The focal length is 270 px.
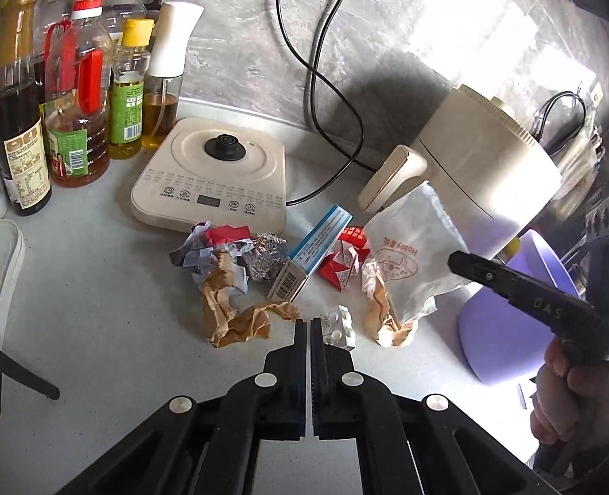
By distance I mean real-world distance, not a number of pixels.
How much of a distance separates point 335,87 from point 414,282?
0.291 meters

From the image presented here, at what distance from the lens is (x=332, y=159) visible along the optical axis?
1.518 ft

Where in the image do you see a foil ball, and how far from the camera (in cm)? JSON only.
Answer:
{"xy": [268, 253], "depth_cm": 23.6}

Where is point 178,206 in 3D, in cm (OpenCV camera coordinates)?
(-12.3, -4.1, 24.4)

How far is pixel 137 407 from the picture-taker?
0.473ft

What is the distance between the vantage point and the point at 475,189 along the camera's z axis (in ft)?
0.938

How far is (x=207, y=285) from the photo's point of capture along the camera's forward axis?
18.0cm

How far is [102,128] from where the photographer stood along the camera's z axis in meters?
0.222

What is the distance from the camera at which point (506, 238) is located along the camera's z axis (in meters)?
0.333

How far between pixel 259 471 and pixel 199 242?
0.180m

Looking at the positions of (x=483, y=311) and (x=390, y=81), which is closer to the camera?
(x=483, y=311)

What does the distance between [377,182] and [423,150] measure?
3.55 inches

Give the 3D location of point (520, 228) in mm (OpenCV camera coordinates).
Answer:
(334, -34, 324)

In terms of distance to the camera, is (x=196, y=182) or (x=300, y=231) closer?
(x=196, y=182)

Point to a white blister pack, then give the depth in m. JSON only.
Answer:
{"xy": [339, 326], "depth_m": 0.238}

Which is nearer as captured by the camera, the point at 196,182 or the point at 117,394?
the point at 117,394

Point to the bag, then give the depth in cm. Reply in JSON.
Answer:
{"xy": [411, 258], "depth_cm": 21.3}

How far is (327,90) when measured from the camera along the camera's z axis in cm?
38.1

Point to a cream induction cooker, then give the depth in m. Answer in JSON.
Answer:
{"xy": [212, 178], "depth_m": 0.291}

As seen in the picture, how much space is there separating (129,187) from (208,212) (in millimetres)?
119

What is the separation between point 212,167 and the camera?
0.303m

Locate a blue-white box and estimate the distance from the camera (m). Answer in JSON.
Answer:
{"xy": [314, 251], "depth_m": 0.227}
